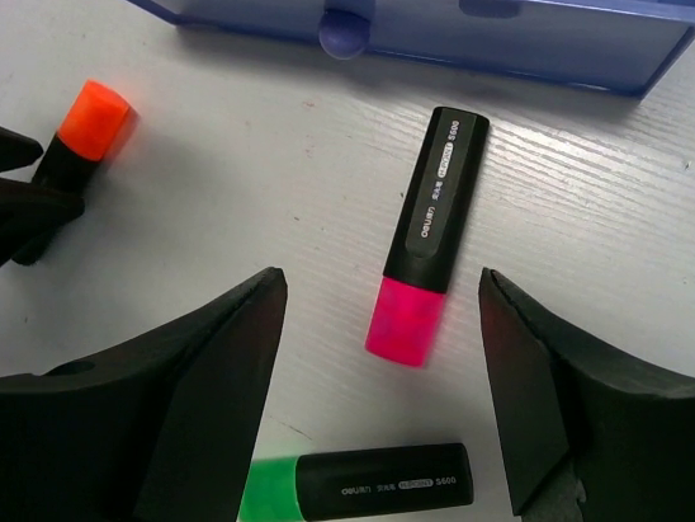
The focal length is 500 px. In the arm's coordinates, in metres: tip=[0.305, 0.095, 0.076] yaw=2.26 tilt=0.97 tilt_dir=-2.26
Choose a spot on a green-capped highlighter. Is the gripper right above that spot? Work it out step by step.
Green-capped highlighter: pixel (365, 490)
Spot straight below the gripper: (420, 273)
Error right in the image ~ -0.024 m
Error up in the image ~ -0.090 m
Image right, in the arm's axes = (cos(yaw), sin(yaw)) = (cos(2.26), sin(2.26)) = (-0.636, 0.772)
Image up, in the arm's axes = (-sin(yaw), cos(yaw)) = (-0.772, -0.636)
Move = error right * image right + error up * image up = -0.024 * (-0.636, 0.772) + (-0.090) * (-0.772, -0.636) = (0.085, 0.039) m
New position = tip + move = (0.305, 0.095) + (0.085, 0.039) = (0.390, 0.134) m
Length of the move = sqrt(0.085**2 + 0.039**2) = 0.094 m
Lined up (within 0.02 m)? 0.094 >= 0.02, so no
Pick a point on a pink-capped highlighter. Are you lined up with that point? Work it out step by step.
Pink-capped highlighter: pixel (428, 231)
Spot straight below the gripper: (420, 273)
Error right in the image ~ 0.003 m
Error up in the image ~ 0.017 m
Image right, in the arm's axes = (cos(yaw), sin(yaw)) = (cos(2.26), sin(2.26)) = (-0.636, 0.772)
Image up, in the arm's axes = (-sin(yaw), cos(yaw)) = (-0.772, -0.636)
Move = error right * image right + error up * image up = 0.003 * (-0.636, 0.772) + 0.017 * (-0.772, -0.636) = (-0.015, -0.008) m
New position = tip + move = (0.305, 0.095) + (-0.015, -0.008) = (0.290, 0.087) m
Length of the move = sqrt((-0.015)**2 + (-0.008)**2) = 0.017 m
Lined up (within 0.02 m)? 0.017 < 0.02, so yes
